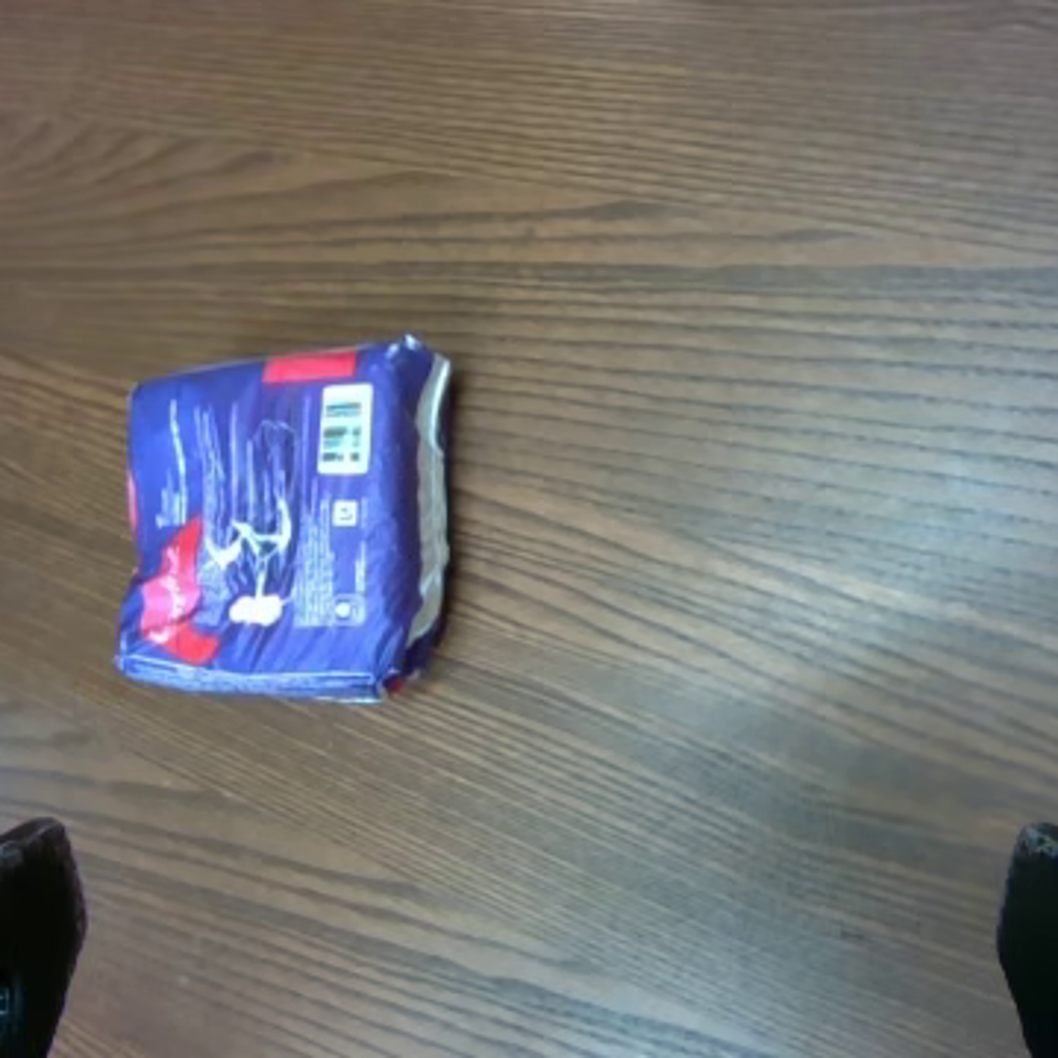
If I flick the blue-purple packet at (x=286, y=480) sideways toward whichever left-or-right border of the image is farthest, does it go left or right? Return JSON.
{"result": "right"}

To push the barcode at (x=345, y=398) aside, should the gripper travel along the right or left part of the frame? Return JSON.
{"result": "left"}

